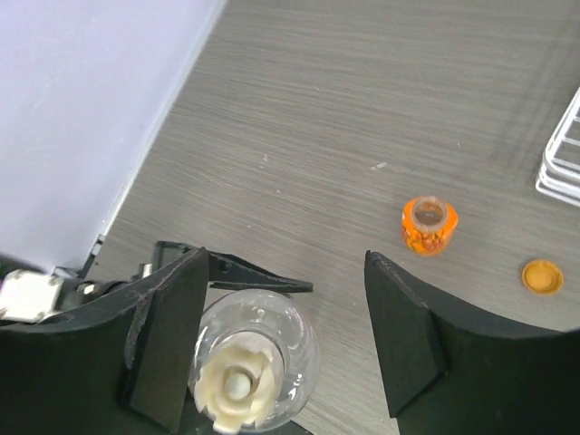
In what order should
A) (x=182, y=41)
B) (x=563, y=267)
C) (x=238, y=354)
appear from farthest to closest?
(x=182, y=41) > (x=563, y=267) > (x=238, y=354)

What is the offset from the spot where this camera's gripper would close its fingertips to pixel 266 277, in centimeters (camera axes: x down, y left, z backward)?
(2.7, 1.5, -11.1)

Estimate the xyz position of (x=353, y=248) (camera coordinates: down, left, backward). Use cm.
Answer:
(4.5, -8.9, -50.4)

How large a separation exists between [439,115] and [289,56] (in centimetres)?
28.7

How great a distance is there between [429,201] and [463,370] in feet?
1.129

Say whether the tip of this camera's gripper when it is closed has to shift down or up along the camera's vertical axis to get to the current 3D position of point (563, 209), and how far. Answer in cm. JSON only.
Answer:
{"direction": "up", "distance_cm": 2.7}

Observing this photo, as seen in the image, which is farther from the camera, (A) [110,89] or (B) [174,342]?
(A) [110,89]

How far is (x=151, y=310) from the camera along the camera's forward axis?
92mm

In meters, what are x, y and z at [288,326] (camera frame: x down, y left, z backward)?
(0.051, 0.001, -0.164)

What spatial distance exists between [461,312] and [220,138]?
1.970 feet

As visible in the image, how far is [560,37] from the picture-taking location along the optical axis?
49.0 centimetres

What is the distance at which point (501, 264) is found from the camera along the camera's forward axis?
43.9cm

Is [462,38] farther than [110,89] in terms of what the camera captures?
No

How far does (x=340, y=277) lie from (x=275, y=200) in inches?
6.31

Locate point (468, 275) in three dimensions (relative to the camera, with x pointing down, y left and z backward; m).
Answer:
(0.074, -0.225, -0.448)

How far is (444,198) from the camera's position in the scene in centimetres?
48.3

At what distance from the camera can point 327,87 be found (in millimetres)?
592

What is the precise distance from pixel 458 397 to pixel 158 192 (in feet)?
2.129

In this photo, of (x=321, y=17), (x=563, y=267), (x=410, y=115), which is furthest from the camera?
(x=321, y=17)

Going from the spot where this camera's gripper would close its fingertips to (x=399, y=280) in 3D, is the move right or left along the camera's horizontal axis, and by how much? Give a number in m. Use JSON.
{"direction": "right", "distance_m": 0.035}

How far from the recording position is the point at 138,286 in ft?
0.334

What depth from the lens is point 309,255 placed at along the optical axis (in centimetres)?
52.2

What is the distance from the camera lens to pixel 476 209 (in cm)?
46.6

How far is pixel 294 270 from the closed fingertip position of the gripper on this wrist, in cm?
37.9

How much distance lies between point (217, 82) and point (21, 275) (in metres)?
0.603

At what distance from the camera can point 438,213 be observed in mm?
386

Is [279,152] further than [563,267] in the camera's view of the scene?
Yes
